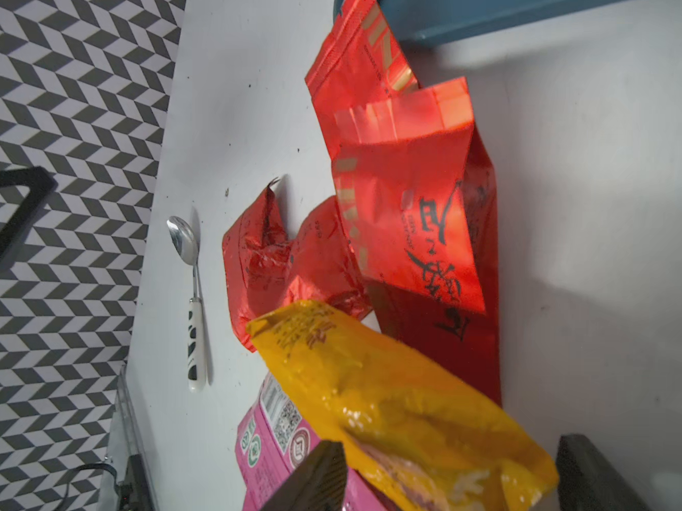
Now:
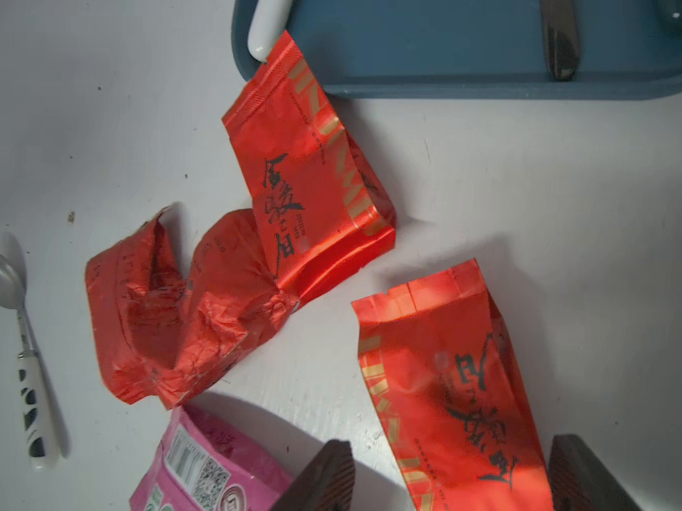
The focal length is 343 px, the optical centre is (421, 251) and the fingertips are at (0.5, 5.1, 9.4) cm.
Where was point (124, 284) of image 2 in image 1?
[244, 237]
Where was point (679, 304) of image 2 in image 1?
out of view
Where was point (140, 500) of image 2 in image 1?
[242, 427]
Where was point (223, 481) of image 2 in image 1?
[296, 422]
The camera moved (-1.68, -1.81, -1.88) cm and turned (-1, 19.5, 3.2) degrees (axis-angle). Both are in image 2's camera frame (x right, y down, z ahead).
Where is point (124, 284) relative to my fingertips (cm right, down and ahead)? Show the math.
In image 1: (244, 237)
Lens distortion: small
Without the rotation = (244, 237) rotated by (1, -19.5, -3.2) degrees = (55, 243)
Shift in x = 55 − 124 = -69 px
Pixels from centre = 55 − 421 = -366 px
Depth = (focal length × move right − pixels from centre × move ahead) / shift = (343 × (-1.68) − (-366) × (-1.88)) / (-69) = (-576.24 − 688.08) / (-69) = -1264.32 / (-69) = 18.3 cm
Right of the camera ≈ -16.0 cm
Down from the camera ≈ 1.7 cm
Offset = (right, down, depth) − fingertips = (-16.0, 1.7, 18.3) − (0.5, 5.1, 9.4) = (-16.5, -3.4, 8.9) cm
Is that point where the fingertips would close? no
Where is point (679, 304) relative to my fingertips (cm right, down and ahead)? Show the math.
In image 1: out of view, so can't triangulate
Depth by eye ≈ 10.8 cm
Right of the camera ≈ 8.1 cm
Down from the camera ≈ 1.5 cm
Offset = (right, down, depth) − fingertips = (8.1, 1.5, 10.8) − (0.5, 5.1, 9.4) = (7.6, -3.6, 1.4) cm
Is that point where the fingertips would close? no
